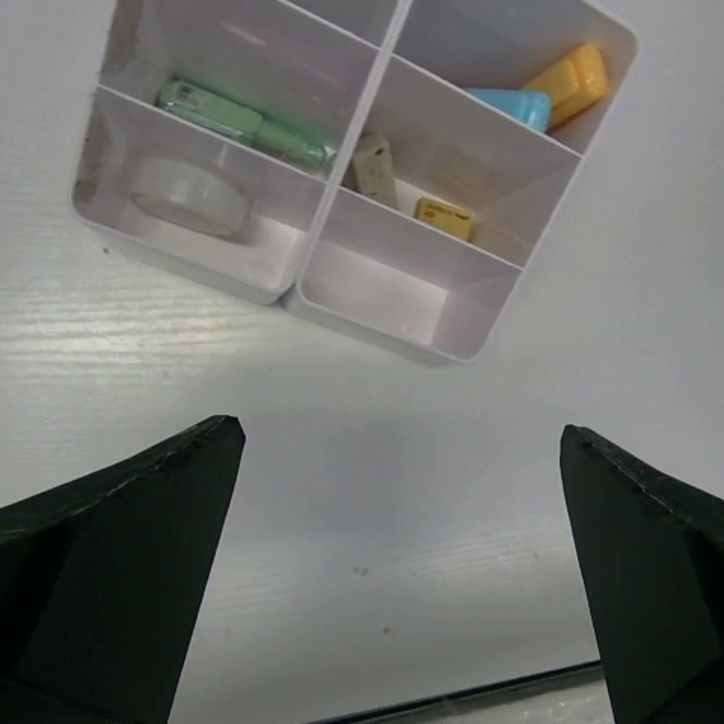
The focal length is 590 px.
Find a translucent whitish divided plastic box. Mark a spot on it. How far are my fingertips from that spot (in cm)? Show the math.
Where the fingertips would meet: at (396, 433), depth ≈ 14.9 cm
Translucent whitish divided plastic box: at (352, 68), depth ≈ 24.1 cm
Forward = object depth − fingertip depth = 24.1 − 14.9 = 9.2 cm
Right of the fingertips ≈ -2.2 cm
Down from the fingertips ≈ -13.9 cm
Total distance = √(forward² + right² + down²) = √(9.2² + (-2.2)² + (-13.9)²) = 16.8 cm
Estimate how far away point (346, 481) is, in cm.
34.0
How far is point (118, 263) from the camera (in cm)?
30.2
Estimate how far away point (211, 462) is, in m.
0.132
